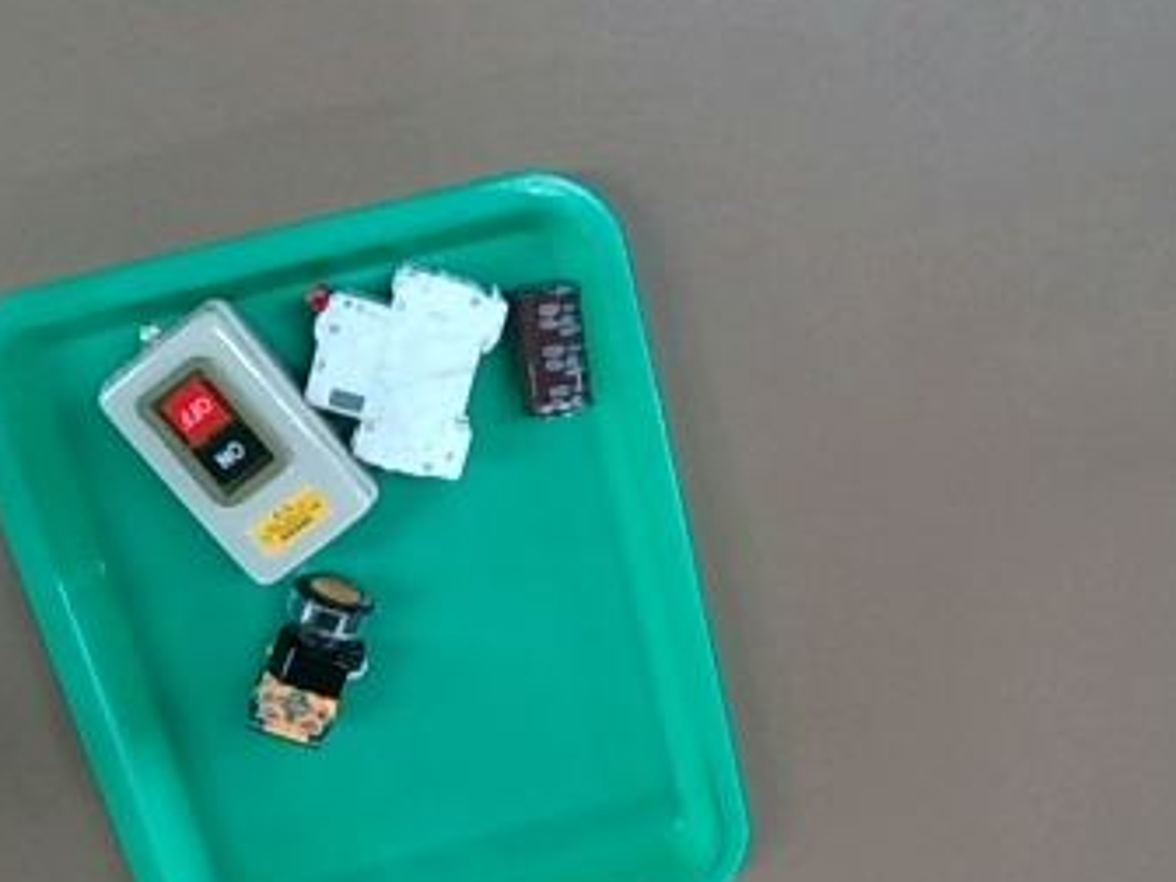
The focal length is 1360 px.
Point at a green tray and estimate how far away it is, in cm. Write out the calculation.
Location: (523, 782)
Edge pixels: (62, 676), (683, 520)
Apparent size = √((683 - 62)² + (676 - 520)²) = 640 px
Physical size ≈ 26.6 cm
Distance = focal length · physical size / apparent size = 1360 · 26.6 / 640 = 56.5 cm
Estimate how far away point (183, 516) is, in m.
0.563
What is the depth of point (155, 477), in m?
0.557
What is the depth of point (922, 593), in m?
0.625
